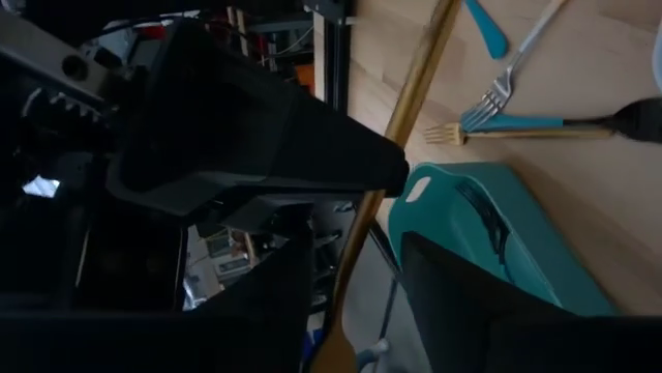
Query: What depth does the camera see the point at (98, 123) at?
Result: 0.103 metres
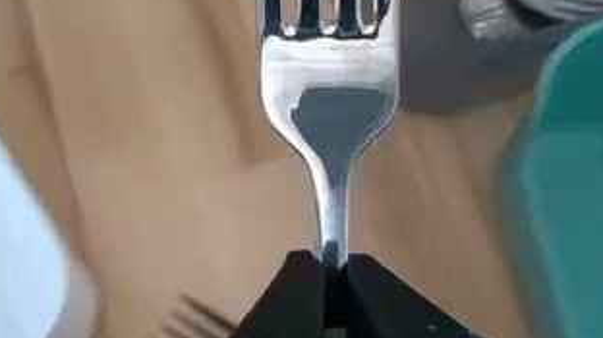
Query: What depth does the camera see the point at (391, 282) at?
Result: 0.093 metres
